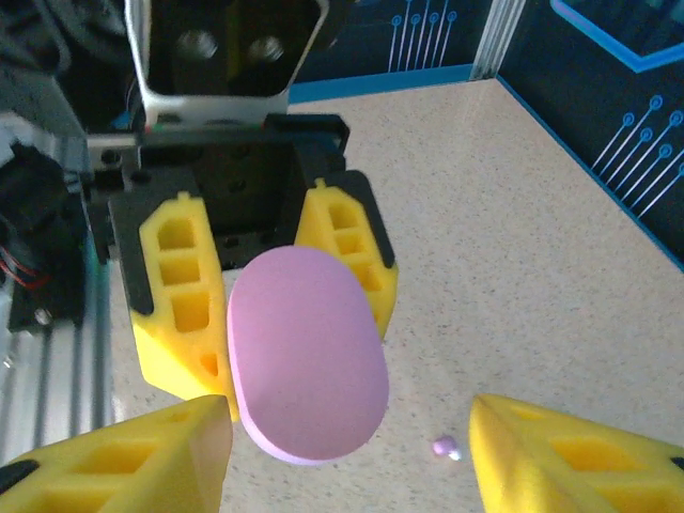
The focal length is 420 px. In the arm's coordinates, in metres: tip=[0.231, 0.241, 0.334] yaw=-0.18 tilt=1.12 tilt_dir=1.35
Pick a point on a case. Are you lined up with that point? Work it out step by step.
Case: pixel (307, 358)
Where the gripper would land if lowered straight down: (345, 430)
Offset right in the image ≈ -0.010 m
Offset up in the image ≈ 0.016 m
Image right, in the arm's axes = (cos(yaw), sin(yaw)) = (cos(-0.18), sin(-0.18)) = (0.984, -0.179)
Image up, in the arm's axes = (-sin(yaw), cos(yaw)) = (0.179, 0.984)
Move = offset right × image right + offset up × image up = -0.010 × (0.984, -0.179) + 0.016 × (0.179, 0.984) = (-0.007, 0.018) m
New position = tip + move = (0.231, 0.241) + (-0.007, 0.018) = (0.224, 0.259) m
Distance to move = √((-0.007)² + 0.018²) = 0.019 m
Lined up (within 0.02 m)? 0.019 < 0.02, so yes
